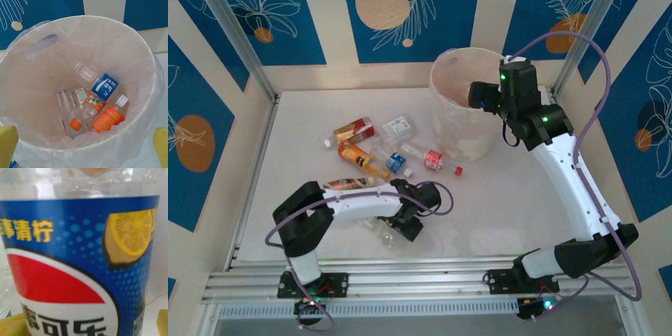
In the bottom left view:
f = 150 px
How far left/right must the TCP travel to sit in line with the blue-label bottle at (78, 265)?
0.7 centimeters left

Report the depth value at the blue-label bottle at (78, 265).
4.3 centimeters

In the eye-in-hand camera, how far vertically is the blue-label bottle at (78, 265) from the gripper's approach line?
5.2 centimeters up

